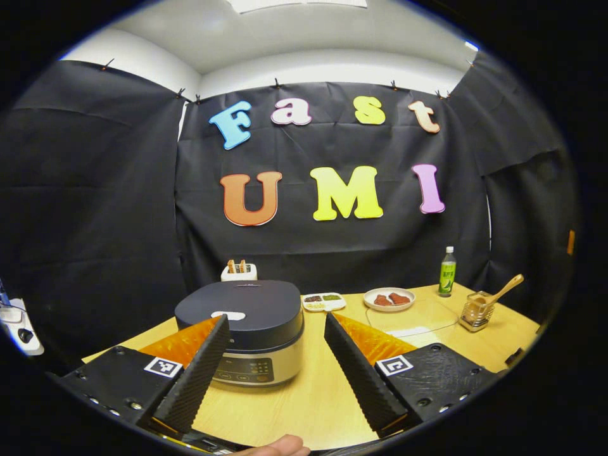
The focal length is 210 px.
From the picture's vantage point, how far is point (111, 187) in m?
0.551

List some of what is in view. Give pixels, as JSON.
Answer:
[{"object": "pale tabletop", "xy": [315, 399]}]

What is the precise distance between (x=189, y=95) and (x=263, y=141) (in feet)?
2.450

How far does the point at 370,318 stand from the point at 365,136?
918 mm

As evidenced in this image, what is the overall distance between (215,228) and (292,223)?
37.3cm

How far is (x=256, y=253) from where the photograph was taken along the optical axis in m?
0.892

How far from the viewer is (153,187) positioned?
30.19 inches

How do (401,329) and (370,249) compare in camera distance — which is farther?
(370,249)

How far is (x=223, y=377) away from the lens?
213mm

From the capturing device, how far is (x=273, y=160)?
93.8 centimetres

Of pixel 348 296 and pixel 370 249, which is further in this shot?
pixel 370 249

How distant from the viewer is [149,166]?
73.4 centimetres

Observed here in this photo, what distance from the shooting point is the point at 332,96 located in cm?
92.6

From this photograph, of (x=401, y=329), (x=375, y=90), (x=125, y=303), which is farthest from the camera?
(x=375, y=90)

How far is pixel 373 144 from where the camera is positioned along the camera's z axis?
35.57 inches

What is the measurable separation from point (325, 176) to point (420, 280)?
750 millimetres

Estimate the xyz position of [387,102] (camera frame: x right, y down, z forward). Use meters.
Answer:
(0.508, -0.805, 0.875)

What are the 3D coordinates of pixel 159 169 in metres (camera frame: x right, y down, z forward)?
(-0.721, -0.345, 0.791)
